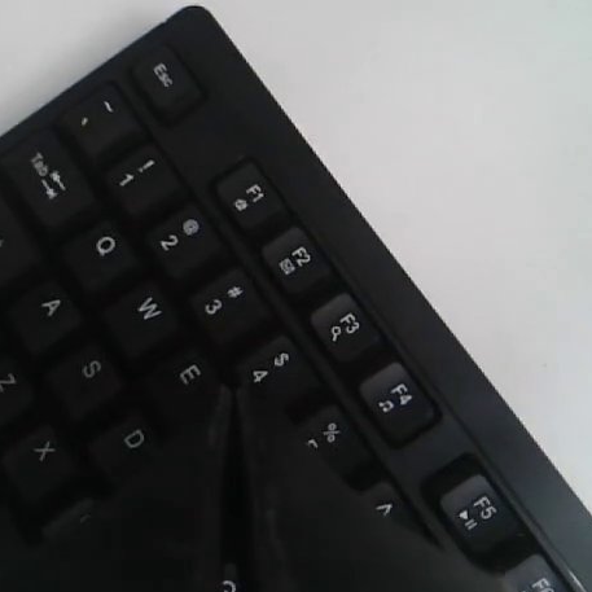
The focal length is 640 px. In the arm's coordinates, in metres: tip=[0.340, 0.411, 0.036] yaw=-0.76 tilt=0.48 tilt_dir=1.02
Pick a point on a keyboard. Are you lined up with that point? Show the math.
Keyboard: pixel (152, 246)
Spot straight below the gripper: (240, 444)
Offset right in the picture ≈ -0.022 m
Offset up in the picture ≈ 0.047 m
Picture right, in the arm's axes = (cos(yaw), sin(yaw)) = (cos(-0.76), sin(-0.76)) = (0.725, -0.689)
Picture up, in the arm's axes = (-sin(yaw), cos(yaw)) = (0.689, 0.725)
Move = offset right * picture right + offset up * picture up = -0.022 * (0.725, -0.689) + 0.047 * (0.689, 0.725) = (0.016, 0.049) m
Target = tip + move = (0.340, 0.411) + (0.016, 0.049) = (0.356, 0.460) m
Distance to move = sqrt(0.016^2 + 0.049^2) = 0.052 m
Lined up (within 0.02 m)? 0.052 >= 0.02, so no
